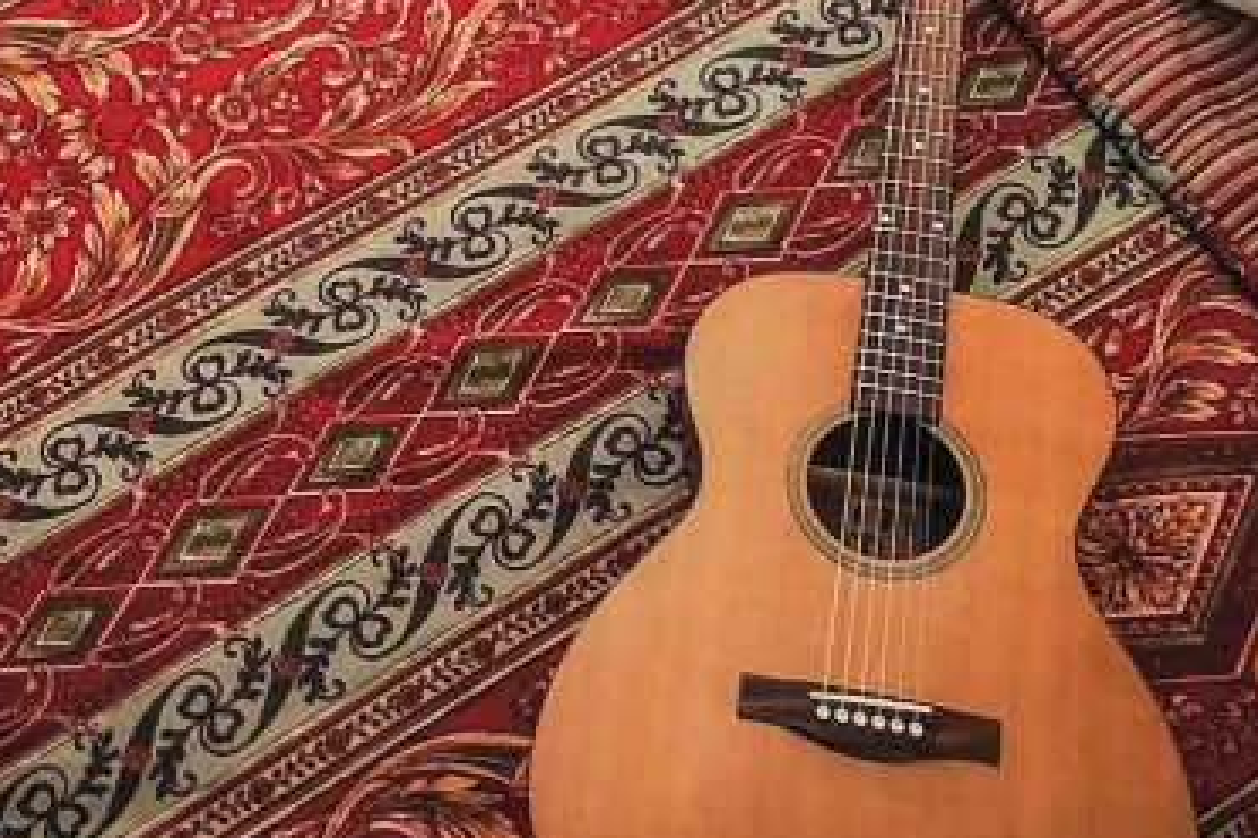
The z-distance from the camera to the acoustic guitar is 7 feet.
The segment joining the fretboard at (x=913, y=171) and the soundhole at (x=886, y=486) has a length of 1 foot.
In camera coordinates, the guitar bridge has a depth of 6 feet.
